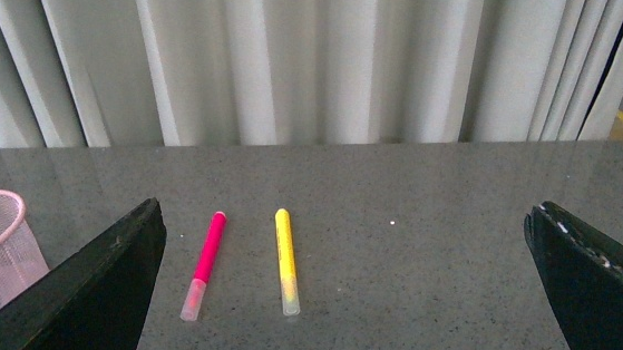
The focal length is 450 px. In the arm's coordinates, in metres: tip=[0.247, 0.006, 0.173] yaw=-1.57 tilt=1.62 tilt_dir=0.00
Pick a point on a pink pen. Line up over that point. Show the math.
Pink pen: pixel (192, 307)
Where the gripper would land: below the picture
Gap right in the picture ≈ -0.118 m
Gap up in the picture ≈ 0.204 m
Picture right, in the arm's axes = (cos(yaw), sin(yaw)) = (cos(-1.57), sin(-1.57)) = (0.001, -1.000)
Picture up, in the arm's axes = (-sin(yaw), cos(yaw)) = (1.000, 0.001)
Move = gap right × picture right + gap up × picture up = -0.118 × (0.001, -1.000) + 0.204 × (1.000, 0.001) = (0.204, 0.118) m
New position = tip + move = (0.247, 0.006) + (0.204, 0.118) = (0.451, 0.124) m
Distance to move = √(0.204² + 0.118²) = 0.236 m
Lined up already (within 0.02 m)? 0.236 ≥ 0.02, so no
